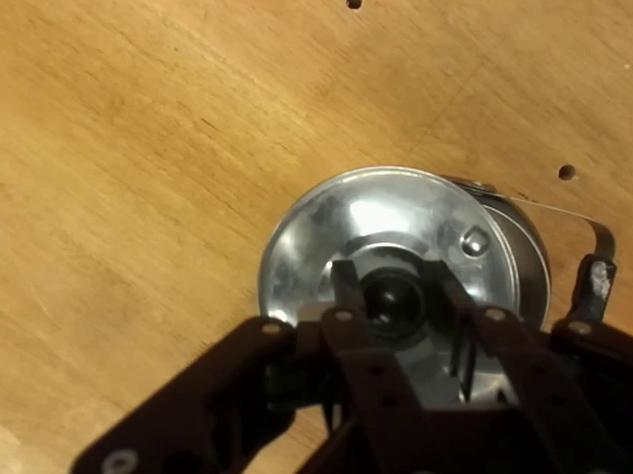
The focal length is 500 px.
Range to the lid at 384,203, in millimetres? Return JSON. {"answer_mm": 188}
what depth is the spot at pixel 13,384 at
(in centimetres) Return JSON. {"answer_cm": 34.4}
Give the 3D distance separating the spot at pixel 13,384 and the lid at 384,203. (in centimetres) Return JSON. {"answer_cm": 30.7}
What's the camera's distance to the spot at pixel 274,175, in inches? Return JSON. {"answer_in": 12.0}
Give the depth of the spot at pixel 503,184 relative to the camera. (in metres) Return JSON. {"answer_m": 0.299}
